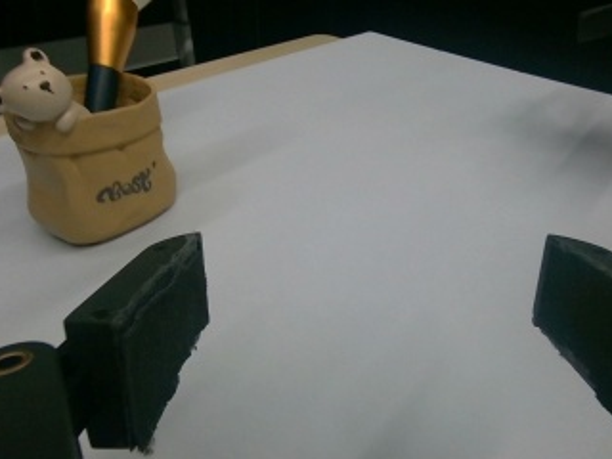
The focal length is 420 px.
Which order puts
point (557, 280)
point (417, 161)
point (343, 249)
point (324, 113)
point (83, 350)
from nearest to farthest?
point (83, 350), point (557, 280), point (343, 249), point (417, 161), point (324, 113)

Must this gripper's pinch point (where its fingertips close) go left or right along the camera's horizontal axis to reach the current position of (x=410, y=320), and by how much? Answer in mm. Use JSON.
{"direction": "right", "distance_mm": 39}

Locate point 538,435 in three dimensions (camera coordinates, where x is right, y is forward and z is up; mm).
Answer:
(102, 173, -90)

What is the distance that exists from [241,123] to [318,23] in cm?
124.3

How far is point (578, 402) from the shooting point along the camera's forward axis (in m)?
0.185

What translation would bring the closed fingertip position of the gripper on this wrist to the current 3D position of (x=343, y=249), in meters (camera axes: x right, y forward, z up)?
(0.006, 0.150, -0.005)

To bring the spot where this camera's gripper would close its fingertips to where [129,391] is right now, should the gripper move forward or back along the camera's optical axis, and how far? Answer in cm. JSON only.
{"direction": "back", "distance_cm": 4.6}

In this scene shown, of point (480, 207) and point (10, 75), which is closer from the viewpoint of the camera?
point (10, 75)

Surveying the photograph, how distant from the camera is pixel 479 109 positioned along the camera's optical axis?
441 mm

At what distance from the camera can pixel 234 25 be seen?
236.8 centimetres

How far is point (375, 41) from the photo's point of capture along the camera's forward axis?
24.21 inches

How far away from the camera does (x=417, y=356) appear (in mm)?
203

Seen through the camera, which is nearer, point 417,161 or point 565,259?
point 565,259

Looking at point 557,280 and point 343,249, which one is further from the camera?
point 343,249

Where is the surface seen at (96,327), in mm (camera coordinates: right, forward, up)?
(-31, 64, -15)

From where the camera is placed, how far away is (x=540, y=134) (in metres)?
0.401

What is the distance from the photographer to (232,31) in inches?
93.65

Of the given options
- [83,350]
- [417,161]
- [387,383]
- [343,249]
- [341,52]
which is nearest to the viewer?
[83,350]

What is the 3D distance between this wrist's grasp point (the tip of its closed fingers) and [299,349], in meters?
0.108

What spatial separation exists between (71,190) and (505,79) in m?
0.512

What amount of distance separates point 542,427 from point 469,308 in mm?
68

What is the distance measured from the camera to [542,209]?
304mm

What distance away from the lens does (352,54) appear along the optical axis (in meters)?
0.560

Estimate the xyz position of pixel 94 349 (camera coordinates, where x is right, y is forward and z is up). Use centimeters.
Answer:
(-3.2, 6.5, -1.8)

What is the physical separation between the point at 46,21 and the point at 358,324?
177.3 centimetres

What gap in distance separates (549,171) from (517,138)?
6.1 cm

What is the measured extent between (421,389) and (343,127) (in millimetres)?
269
